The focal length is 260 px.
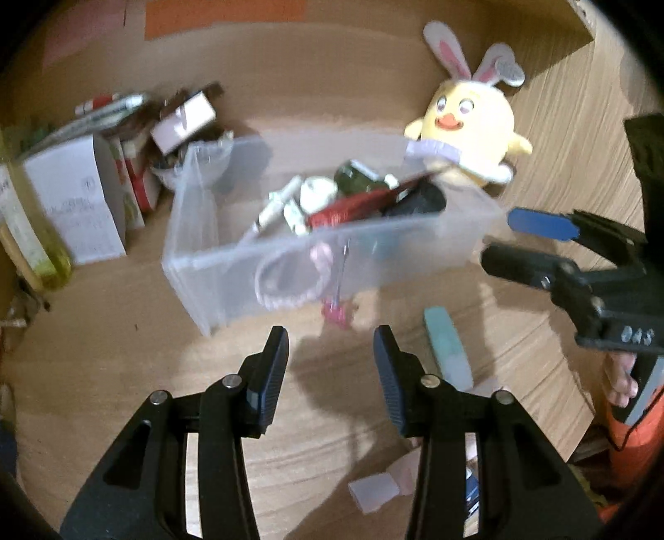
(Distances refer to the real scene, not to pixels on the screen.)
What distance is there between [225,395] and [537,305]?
305 millimetres

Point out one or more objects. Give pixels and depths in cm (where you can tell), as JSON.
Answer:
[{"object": "red packet", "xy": [348, 209]}, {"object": "white pen", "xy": [276, 203], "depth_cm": 23.4}]

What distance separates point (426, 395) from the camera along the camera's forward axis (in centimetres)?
6.9

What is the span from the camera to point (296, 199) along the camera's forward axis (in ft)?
0.836

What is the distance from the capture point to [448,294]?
21.5 centimetres

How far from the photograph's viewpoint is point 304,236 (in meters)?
0.133

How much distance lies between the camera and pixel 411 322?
193 mm

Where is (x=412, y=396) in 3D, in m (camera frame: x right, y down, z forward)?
(0.025, 0.040, 0.071)

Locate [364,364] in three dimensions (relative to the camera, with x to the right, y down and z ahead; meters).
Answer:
(0.022, 0.066, 0.166)

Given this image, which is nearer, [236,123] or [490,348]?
[490,348]

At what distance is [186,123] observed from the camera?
0.207 m

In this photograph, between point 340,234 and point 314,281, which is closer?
point 340,234

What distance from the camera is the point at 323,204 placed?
251 mm

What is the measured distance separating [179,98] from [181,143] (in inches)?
2.09

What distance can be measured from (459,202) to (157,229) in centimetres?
32.5

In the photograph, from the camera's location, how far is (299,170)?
0.265m

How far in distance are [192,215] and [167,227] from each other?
102 mm

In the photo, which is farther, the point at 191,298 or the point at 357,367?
the point at 357,367
